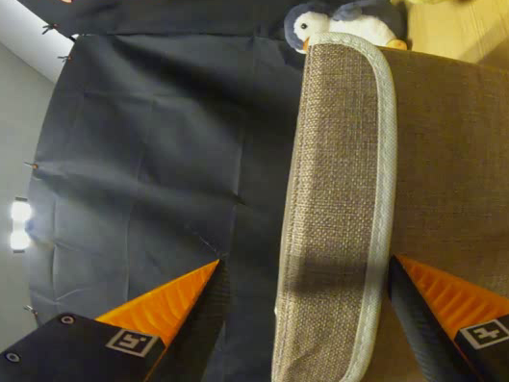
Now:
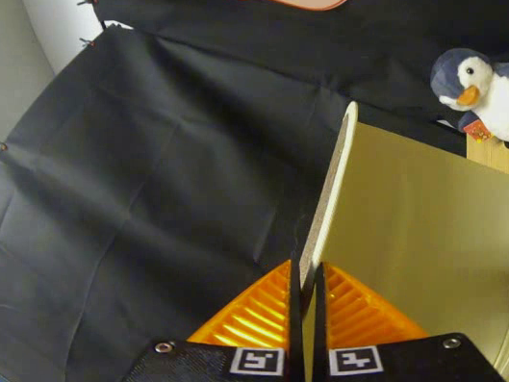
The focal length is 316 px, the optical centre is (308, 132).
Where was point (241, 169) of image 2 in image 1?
[210, 125]
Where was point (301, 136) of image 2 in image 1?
[251, 81]
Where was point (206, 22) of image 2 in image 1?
[145, 14]
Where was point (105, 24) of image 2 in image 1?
[73, 38]
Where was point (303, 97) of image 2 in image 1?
[244, 49]
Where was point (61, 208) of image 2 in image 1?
[92, 195]
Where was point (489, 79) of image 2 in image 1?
[325, 27]
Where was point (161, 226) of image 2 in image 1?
[163, 185]
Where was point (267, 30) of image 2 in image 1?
[191, 7]
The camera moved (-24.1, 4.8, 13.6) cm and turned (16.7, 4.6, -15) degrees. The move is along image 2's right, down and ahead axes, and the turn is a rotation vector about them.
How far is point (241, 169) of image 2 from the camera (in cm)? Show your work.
Match in image 1: (210, 125)
Lens distortion: too large to triangulate
Depth ≈ 80.5 cm
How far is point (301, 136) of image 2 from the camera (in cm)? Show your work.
Match in image 1: (251, 81)
Lens distortion: too large to triangulate
Depth ≈ 90.1 cm
